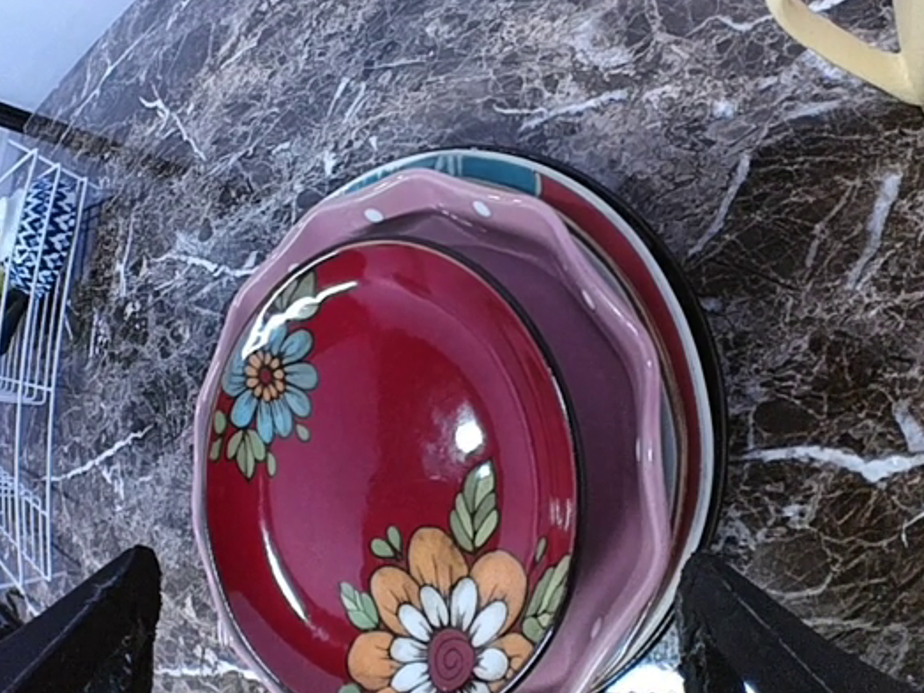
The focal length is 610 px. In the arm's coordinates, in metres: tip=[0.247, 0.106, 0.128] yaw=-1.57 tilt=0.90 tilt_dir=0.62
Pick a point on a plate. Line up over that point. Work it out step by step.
Plate: at (389, 455)
Where the gripper would land: (549, 544)
Error right in the picture ≈ -0.060 m
Error up in the picture ≈ 0.022 m
Picture right, in the arm's axes = (cos(yaw), sin(yaw)) = (cos(-1.57), sin(-1.57)) = (0.001, -1.000)
Picture up, in the arm's axes = (-sin(yaw), cos(yaw)) = (1.000, 0.001)
Move = error right * picture right + error up * picture up = -0.060 * (0.001, -1.000) + 0.022 * (1.000, 0.001) = (0.022, 0.060) m
New position = tip + move = (0.247, 0.106) + (0.022, 0.060) = (0.269, 0.166) m
Length of the move = sqrt(0.022^2 + 0.060^2) = 0.064 m
Already lined up (within 0.02 m)? 0.064 >= 0.02, so no
